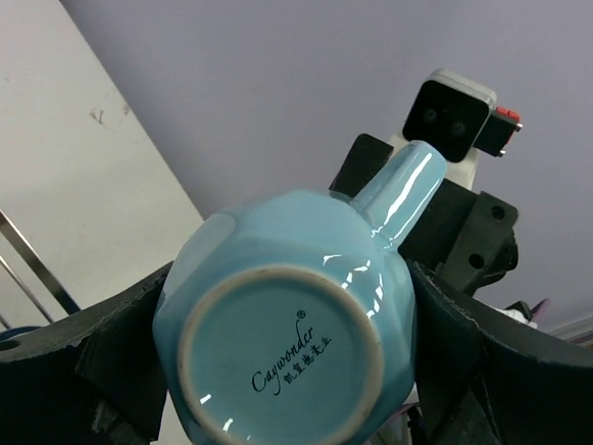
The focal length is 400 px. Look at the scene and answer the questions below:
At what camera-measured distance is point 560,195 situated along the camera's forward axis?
66.2cm

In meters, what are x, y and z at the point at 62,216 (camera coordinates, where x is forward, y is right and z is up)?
(0.493, -0.284, 0.007)

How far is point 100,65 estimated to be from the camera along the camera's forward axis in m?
0.711

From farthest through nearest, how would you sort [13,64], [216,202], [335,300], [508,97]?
[216,202] → [508,97] → [13,64] → [335,300]

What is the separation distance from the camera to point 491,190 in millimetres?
685

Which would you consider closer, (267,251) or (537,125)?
(267,251)

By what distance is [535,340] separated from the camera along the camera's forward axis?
0.240 feet

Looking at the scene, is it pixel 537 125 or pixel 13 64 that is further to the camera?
pixel 537 125

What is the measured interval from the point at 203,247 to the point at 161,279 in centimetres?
2.8

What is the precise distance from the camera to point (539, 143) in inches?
25.42

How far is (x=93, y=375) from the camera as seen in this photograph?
0.086 meters

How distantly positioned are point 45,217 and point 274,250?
47.1 cm

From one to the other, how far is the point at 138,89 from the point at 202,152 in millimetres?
168

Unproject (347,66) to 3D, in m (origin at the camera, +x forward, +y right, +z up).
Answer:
(0.677, 0.088, 0.266)

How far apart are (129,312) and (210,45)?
0.708 m

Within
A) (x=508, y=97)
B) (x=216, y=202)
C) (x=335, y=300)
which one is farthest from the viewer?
(x=216, y=202)

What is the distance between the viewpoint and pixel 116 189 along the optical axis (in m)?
0.597

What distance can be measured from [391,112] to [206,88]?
33.9 cm

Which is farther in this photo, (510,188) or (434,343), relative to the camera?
(510,188)

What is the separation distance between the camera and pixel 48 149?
0.524 m

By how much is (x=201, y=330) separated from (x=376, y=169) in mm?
146

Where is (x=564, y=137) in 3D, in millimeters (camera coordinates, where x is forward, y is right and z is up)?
(634, 445, 141)

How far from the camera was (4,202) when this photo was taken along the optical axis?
1.442ft
